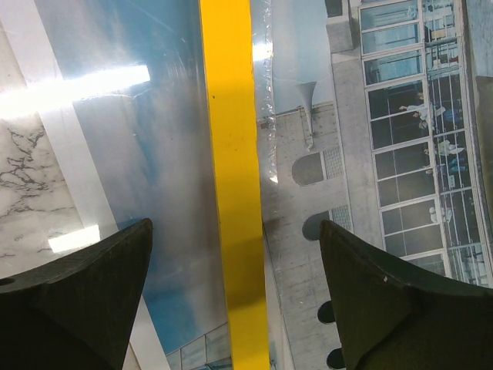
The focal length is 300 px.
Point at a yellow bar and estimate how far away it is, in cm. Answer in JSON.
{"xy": [226, 23], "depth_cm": 12.4}
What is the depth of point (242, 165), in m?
0.139
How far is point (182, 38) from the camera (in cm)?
14.1
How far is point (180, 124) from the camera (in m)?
0.150
